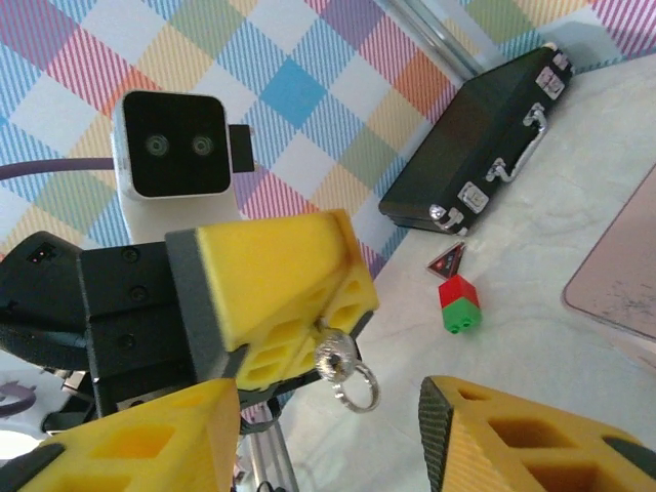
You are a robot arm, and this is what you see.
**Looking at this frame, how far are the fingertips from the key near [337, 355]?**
1.4 centimeters

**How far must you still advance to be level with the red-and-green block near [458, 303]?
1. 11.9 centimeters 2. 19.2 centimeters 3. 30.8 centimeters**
3

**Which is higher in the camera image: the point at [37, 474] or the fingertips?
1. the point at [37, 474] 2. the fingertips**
2

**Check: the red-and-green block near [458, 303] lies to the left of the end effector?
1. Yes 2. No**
2

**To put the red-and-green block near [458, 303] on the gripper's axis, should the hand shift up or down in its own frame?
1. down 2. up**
1

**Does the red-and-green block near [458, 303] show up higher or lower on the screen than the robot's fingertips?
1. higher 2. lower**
1

